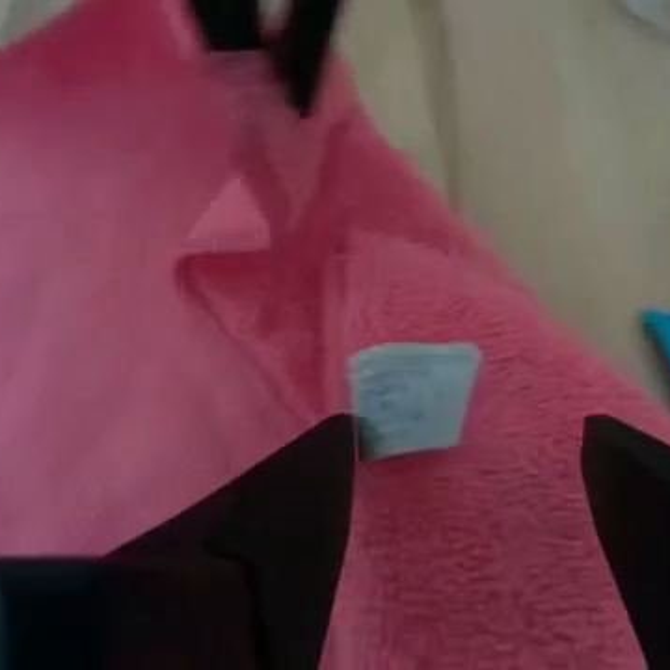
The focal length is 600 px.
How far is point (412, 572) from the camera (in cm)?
11.8
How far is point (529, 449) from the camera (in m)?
0.126
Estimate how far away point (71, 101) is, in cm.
17.7
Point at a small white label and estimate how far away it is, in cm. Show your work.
Position in the image: (414, 395)
Edge pixels: (352, 401), (468, 401)
Apparent size = 468 − 352 = 116 px
True size ≈ 2.4 cm
Depth = focal length × true size ÷ apparent size = 600 × 2.4 ÷ 116 = 12.4 cm
